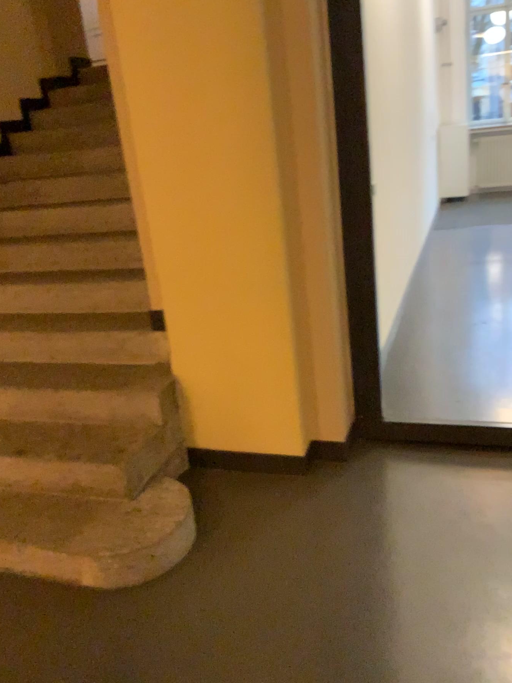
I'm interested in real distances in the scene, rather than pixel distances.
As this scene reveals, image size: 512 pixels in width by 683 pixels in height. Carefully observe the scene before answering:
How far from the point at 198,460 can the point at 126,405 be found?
0.42m

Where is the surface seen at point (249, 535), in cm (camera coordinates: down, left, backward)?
(71, 2, -227)

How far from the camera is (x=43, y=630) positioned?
6.36 feet

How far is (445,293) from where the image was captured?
4.73m

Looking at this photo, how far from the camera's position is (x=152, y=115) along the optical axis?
2287 mm

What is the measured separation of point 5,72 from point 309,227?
344 centimetres

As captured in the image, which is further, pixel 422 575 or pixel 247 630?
pixel 422 575

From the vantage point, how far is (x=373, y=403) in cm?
282

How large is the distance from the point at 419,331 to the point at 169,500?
7.73 ft

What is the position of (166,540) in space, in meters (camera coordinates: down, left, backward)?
(0.68, 0.31, -2.12)

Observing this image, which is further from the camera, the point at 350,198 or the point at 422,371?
the point at 422,371

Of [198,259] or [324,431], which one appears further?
[324,431]

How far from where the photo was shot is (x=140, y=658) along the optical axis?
1.79 m

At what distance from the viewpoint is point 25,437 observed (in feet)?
8.56

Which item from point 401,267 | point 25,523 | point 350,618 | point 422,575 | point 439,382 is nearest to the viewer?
point 350,618

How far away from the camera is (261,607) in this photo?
6.33ft

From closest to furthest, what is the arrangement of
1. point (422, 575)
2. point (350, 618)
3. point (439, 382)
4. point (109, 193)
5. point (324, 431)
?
1. point (350, 618)
2. point (422, 575)
3. point (324, 431)
4. point (439, 382)
5. point (109, 193)

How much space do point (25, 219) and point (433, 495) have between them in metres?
2.88

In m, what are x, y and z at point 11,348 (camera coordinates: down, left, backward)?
(0.03, 1.18, -2.99)

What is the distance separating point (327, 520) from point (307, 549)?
0.56ft

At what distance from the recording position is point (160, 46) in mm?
2171

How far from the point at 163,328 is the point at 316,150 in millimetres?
951

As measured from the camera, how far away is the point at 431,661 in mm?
1676
